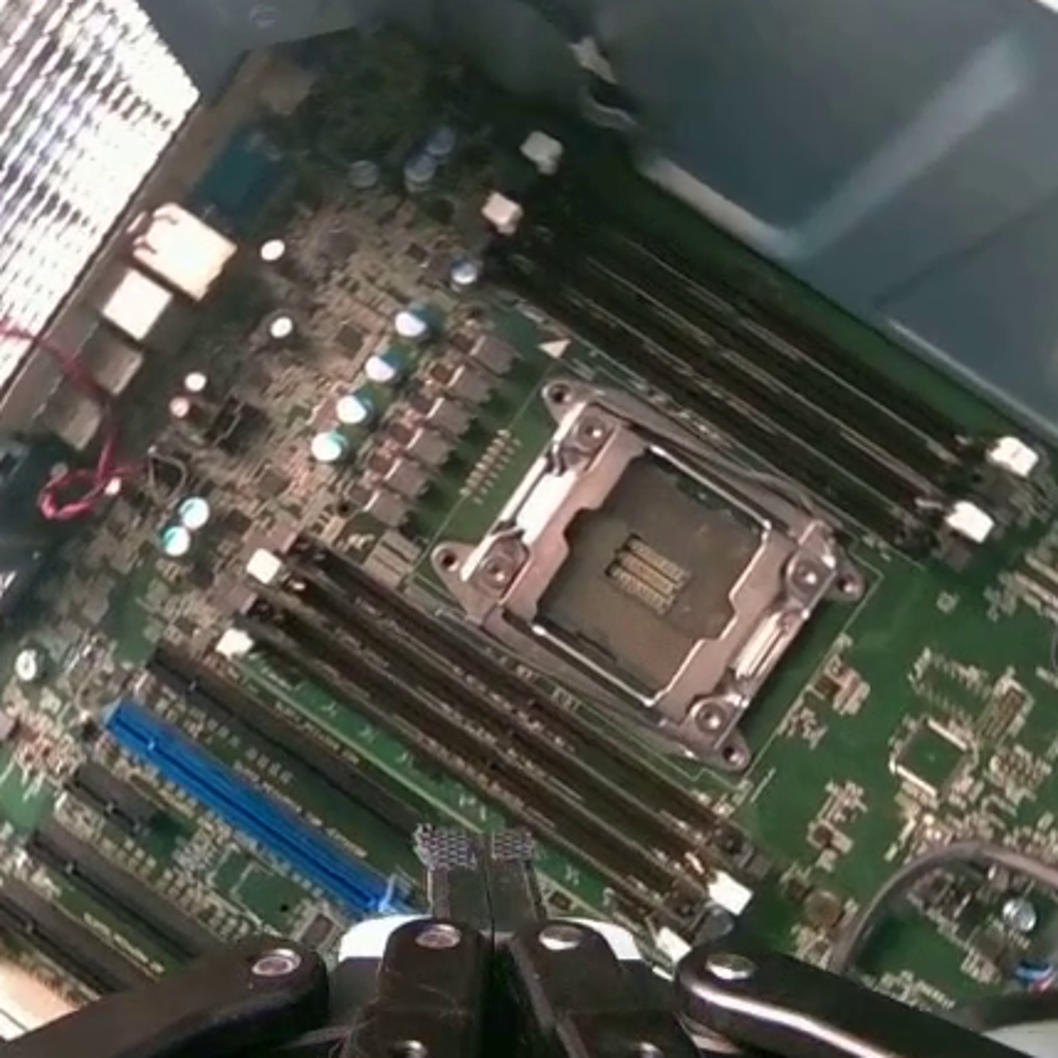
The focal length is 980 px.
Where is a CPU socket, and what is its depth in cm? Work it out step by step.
Location: (651, 569)
Endpoints: (516, 487), (784, 651)
Size in the image = sqrt((784 - 516)^2 + (651 - 487)^2) = 314 px
Real size: about 8.5 cm
Depth = focal length * real size / size in the image = 980 * 8.5 / 314 = 26.5 cm
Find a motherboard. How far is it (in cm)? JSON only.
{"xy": [530, 515], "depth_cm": 26.9}
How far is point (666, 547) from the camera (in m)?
0.270
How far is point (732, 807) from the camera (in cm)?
26.9
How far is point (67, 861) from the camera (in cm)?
26.8
